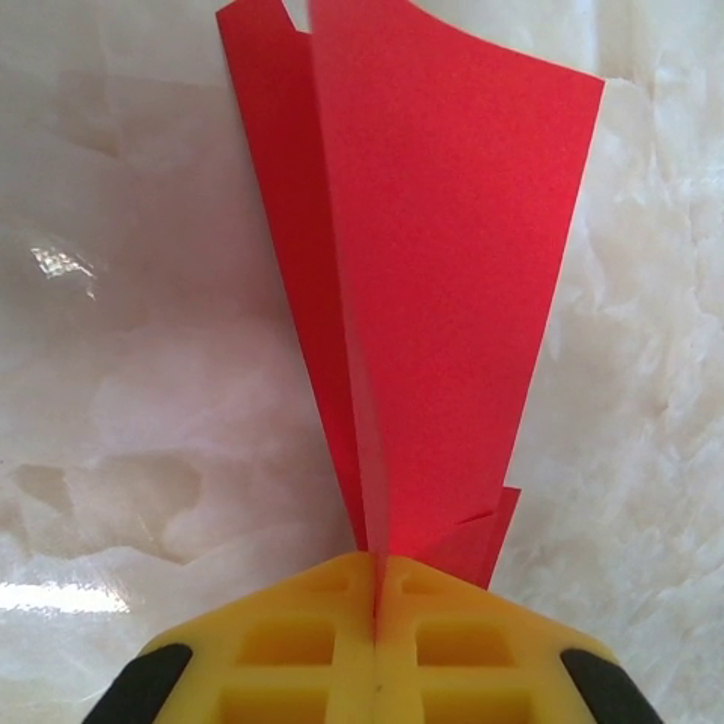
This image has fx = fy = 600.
The TCP must translate sideways to align with the red sheet near (429, 272), by 1.3 centimeters to the right.
Looking through the camera, the red sheet near (429, 272) is about 15.8 centimeters away.
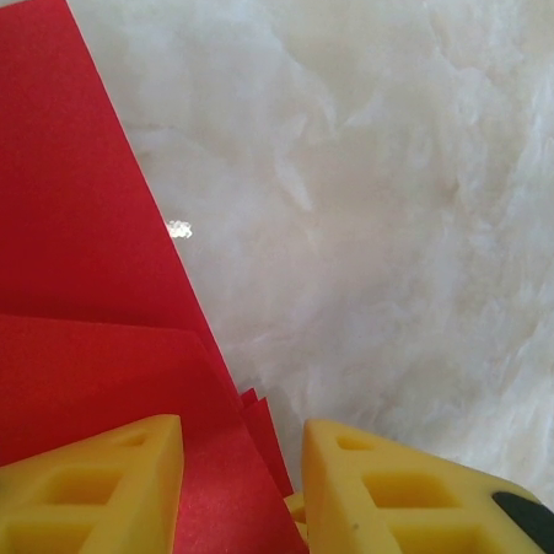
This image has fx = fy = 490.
The TCP must translate sideways to align with the red paper near (4, 210), by 4.2 centimeters to the left.
Looking through the camera, the red paper near (4, 210) is about 8.4 centimeters away.
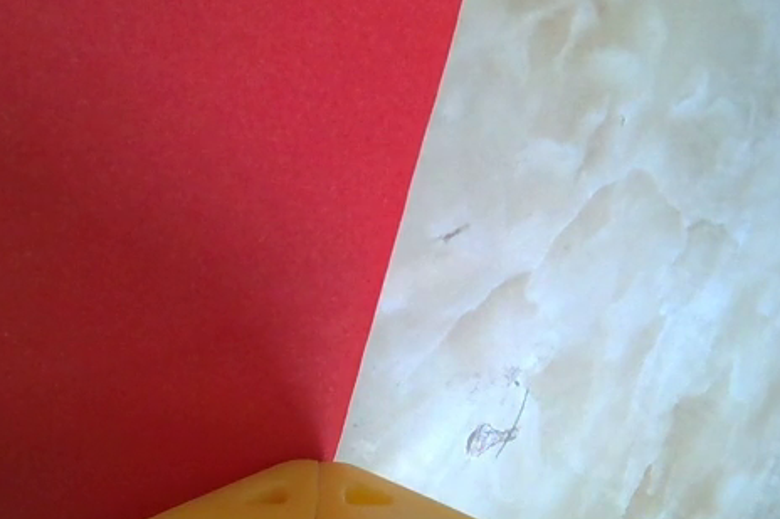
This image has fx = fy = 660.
The TCP must translate sideways to align with the sheet near (89, 148), by 2.1 centimeters to the left.
Looking through the camera, the sheet near (89, 148) is about 6.1 centimeters away.
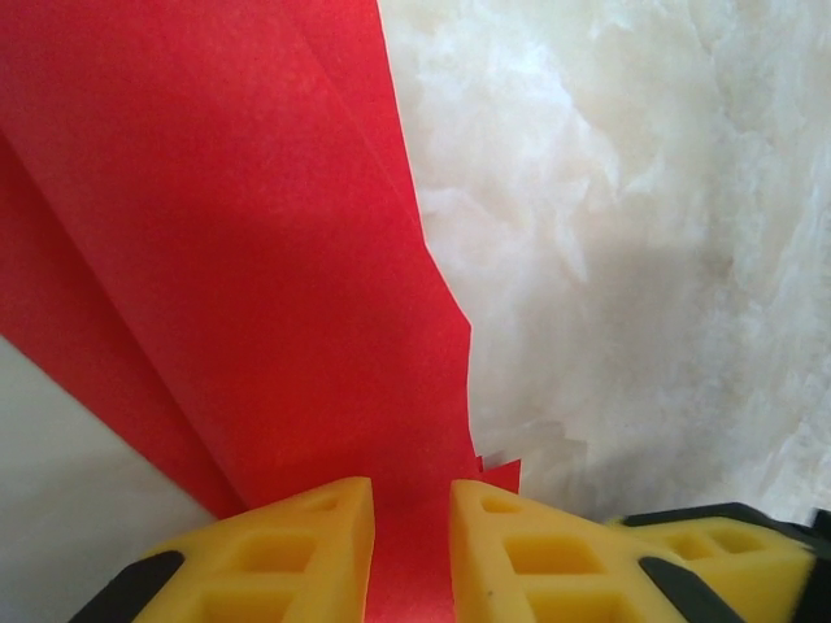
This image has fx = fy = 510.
The TCP must translate sideways to align with the paper near (260, 260), by 2.3 centimeters to the left.
Looking through the camera, the paper near (260, 260) is about 7.6 centimeters away.
